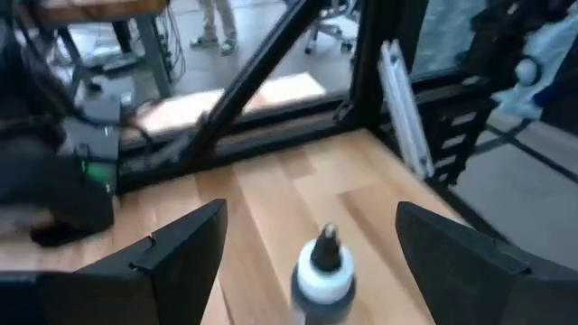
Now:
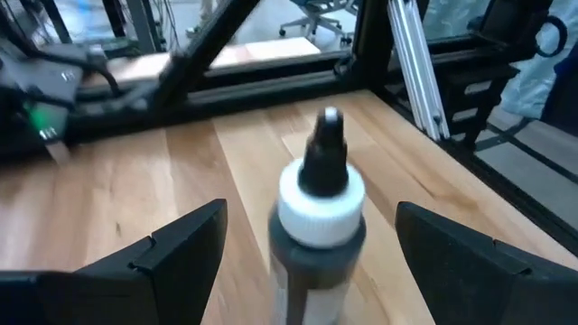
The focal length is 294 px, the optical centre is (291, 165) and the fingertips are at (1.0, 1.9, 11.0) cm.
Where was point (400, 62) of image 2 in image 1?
[389, 111]
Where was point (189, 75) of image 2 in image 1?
[213, 134]
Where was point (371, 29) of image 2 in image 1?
[365, 79]
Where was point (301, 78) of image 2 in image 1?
[306, 124]
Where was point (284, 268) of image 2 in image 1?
[303, 312]
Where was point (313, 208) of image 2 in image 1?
[319, 282]
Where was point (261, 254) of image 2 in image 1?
[279, 281]
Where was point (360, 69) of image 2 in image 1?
[357, 112]
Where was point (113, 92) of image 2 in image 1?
[149, 148]
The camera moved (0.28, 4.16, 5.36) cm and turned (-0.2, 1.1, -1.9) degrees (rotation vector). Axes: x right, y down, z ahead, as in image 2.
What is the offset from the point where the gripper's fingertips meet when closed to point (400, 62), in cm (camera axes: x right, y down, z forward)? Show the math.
Match in image 1: (389, 111)
Lens distortion: small
Without the rotation = (389, 111) rotated by (0.2, -1.1, 1.9) degrees = (385, 113)
Parallax in y = 113 − 62 = 51 px
Pixels from centre = 113 − 165 = -52 px
Depth = (focal length × move down − pixels from centre × move ahead) / parallax = (294 × 4.16 − (-52) × 5.36) / 51 = (1223.04 − (-278.72)) / 51 = 1501.76 / 51 = 29.4 cm
Right of the camera = (x − centre x) × depth / focal length = (400 − 291) × 29.4 / 294 = 10.9 cm
Down from the camera = (y − centre y) × depth / focal length = (62 − 165) × 29.4 / 294 = -10.3 cm
From the fingertips = (right, down, depth) − fingertips = (10.9, -10.3, 29.4) − (1.0, 1.9, 11.0) = (9.9, -12.2, 18.4) cm
Between the fingers? no
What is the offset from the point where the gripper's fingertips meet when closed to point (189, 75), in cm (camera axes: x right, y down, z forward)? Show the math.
Match in image 1: (213, 134)
Lens distortion: small
Without the rotation = (213, 134) rotated by (0.2, -1.1, 1.9) degrees = (208, 130)
Parallax in y = 130 − 75 = 55 px
Pixels from centre = 130 − 165 = -35 px
Depth = (focal length × move down − pixels from centre × move ahead) / parallax = (294 × 4.16 − (-35) × 5.36) / 55 = (1223.04 − (-187.6)) / 55 = 1410.64 / 55 = 25.6 cm
Right of the camera = (x − centre x) × depth / focal length = (189 − 291) × 25.6 / 294 = -8.9 cm
Down from the camera = (y − centre y) × depth / focal length = (75 − 165) × 25.6 / 294 = -7.8 cm
From the fingertips = (right, down, depth) − fingertips = (-8.9, -7.8, 25.6) − (1.0, 1.9, 11.0) = (-9.9, -9.7, 14.6) cm
Between the fingers? no
